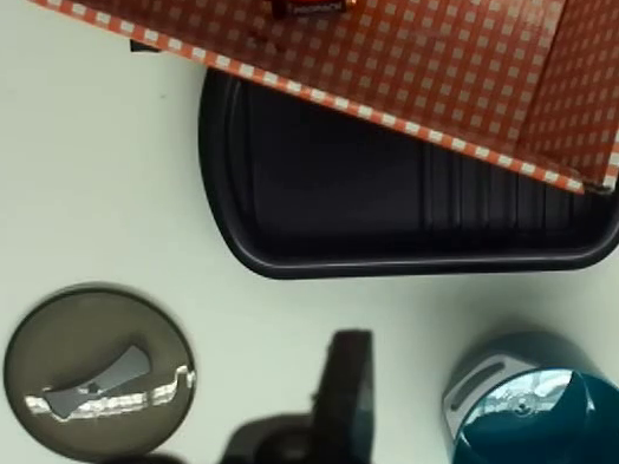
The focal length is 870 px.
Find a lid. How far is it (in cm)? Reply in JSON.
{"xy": [98, 368], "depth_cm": 53.1}
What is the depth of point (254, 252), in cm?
49.9
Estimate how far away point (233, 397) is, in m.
0.549
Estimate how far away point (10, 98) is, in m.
0.493
